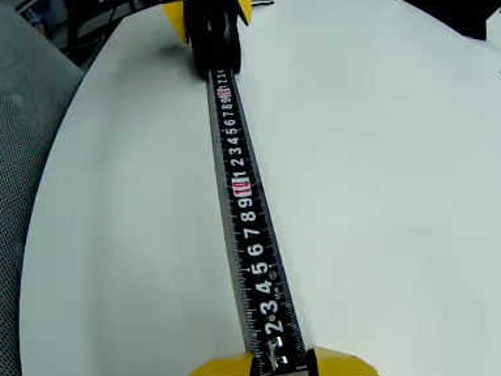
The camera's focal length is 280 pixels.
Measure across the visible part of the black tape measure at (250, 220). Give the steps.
Real span ≈ 2.4 cm
Endpoints: (226, 227), (269, 216)
Span in the image = √((269 - 226)² + (227 - 216)²) = 44 px
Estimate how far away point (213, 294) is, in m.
0.144
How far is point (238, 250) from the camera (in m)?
0.140
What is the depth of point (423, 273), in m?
0.143
